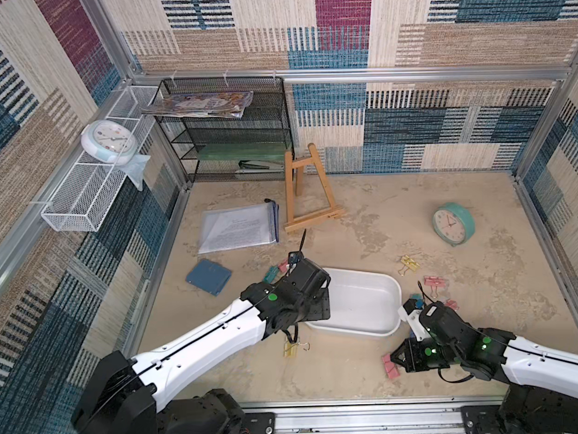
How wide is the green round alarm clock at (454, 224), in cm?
11.9
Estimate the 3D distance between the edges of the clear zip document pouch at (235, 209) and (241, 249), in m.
0.141
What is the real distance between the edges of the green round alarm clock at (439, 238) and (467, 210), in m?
0.129
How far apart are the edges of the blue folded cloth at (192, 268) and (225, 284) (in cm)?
11.1
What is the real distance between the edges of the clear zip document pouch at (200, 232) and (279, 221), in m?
0.247
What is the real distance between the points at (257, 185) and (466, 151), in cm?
72.5
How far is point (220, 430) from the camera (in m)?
0.629
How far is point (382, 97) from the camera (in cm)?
103.5
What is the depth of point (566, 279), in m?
1.021
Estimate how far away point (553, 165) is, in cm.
108.5
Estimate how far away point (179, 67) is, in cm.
93.9
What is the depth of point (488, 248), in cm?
104.5
